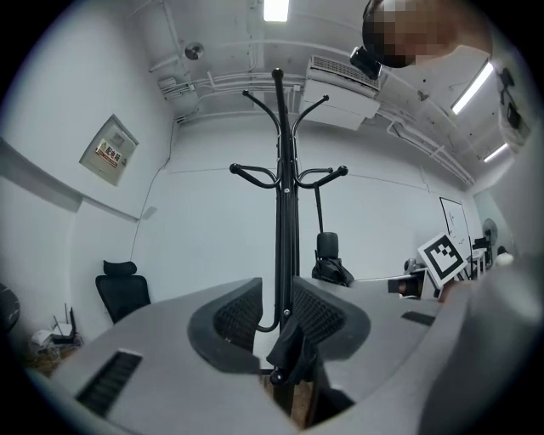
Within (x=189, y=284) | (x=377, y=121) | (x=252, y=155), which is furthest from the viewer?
(x=377, y=121)

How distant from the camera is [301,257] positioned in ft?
3.564

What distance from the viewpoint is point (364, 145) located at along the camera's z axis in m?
1.546

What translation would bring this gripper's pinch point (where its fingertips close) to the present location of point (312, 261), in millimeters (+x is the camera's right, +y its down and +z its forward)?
(331, 350, 967)

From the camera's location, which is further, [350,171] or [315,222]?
[350,171]

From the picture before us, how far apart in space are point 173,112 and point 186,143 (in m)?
0.582

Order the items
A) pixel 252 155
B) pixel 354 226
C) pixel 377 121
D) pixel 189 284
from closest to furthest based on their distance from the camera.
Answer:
1. pixel 189 284
2. pixel 354 226
3. pixel 252 155
4. pixel 377 121

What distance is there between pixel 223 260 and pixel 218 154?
3.933ft

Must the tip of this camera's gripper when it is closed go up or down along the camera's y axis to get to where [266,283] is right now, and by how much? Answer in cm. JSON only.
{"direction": "down", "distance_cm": 51.7}

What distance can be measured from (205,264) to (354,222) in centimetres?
149.8

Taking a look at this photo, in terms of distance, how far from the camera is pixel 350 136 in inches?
61.98

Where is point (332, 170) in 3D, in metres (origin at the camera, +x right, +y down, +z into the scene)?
(0.211, -0.165, 0.424)

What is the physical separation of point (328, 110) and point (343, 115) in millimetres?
223

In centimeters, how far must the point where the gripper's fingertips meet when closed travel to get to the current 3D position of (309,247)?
107.6

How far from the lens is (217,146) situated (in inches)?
55.27

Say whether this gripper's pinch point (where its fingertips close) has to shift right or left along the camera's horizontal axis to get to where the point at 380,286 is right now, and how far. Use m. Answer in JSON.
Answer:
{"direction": "right", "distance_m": 0.140}

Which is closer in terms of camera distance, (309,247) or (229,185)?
(309,247)

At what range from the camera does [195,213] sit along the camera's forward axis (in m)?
1.145

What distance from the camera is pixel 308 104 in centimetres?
118.1

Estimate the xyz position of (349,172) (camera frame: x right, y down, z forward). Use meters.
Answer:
(0.916, -0.523, 1.381)

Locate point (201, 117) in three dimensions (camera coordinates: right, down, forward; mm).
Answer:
(-1060, -1447, 1459)

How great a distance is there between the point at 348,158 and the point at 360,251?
1.152 metres

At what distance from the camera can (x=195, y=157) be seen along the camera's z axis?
1355 millimetres

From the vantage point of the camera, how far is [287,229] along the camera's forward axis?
0.263 metres

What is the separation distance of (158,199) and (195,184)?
0.491 metres

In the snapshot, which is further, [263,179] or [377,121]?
[377,121]

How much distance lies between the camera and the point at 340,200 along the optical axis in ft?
4.138
